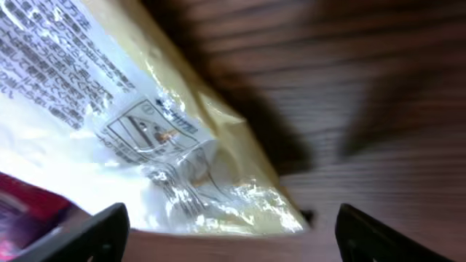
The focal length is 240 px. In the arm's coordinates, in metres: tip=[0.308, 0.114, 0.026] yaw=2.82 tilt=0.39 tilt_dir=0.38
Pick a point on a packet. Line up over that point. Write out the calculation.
Packet: pixel (121, 134)
Where the gripper would land: (241, 186)
Gap right in the image ≈ -0.053 m
Gap up in the image ≈ 0.021 m
Image right, in the arm's axes = (cos(yaw), sin(yaw)) = (cos(2.82), sin(2.82)) = (-0.949, 0.316)
Image up, in the arm's axes = (-sin(yaw), cos(yaw)) = (-0.316, -0.949)
Move = gap right · image right + gap up · image up = -0.053 · (-0.949, 0.316) + 0.021 · (-0.316, -0.949) = (0.044, -0.037) m
Goal = tip + move = (0.308, 0.114) + (0.044, -0.037) = (0.352, 0.077) m
Distance to move = √(0.044² + (-0.037)²) = 0.057 m
Lined up to begin with (within 0.02 m)? 0.057 ≥ 0.02, so no
